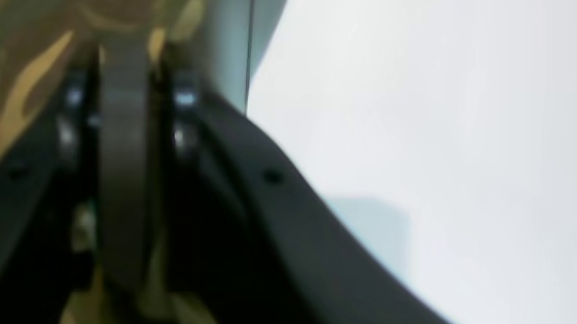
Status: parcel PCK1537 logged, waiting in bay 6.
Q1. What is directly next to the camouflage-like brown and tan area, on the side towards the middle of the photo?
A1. A narrow grey-blue strip is next to it, along with part of the dark object in front.

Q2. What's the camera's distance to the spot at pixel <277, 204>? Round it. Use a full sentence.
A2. The distance from the camera to the spot at pixel <277, 204> is 0.08 metres.

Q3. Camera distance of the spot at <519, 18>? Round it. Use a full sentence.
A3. The picture puts the spot at <519, 18> at a depth of 0.18 metres.

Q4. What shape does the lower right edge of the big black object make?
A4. It makes a slanting, nearly straight diagonal line running down to the right.

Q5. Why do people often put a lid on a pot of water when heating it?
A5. A lid traps heat and steam, so the water boils faster.

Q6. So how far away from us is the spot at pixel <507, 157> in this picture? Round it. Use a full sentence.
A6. The estimated depth of the spot at pixel <507, 157> from the camera is 0.19 metres.

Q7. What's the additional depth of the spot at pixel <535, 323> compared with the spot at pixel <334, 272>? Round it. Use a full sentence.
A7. The front-to-back separation from the spot at pixel <334, 272> back to the spot at pixel <535, 323> is 0.12 metres.

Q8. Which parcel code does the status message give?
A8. PCK1537

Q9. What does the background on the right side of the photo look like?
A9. It is a plain, bright white surface with a faint bluish shadow near the bottom.

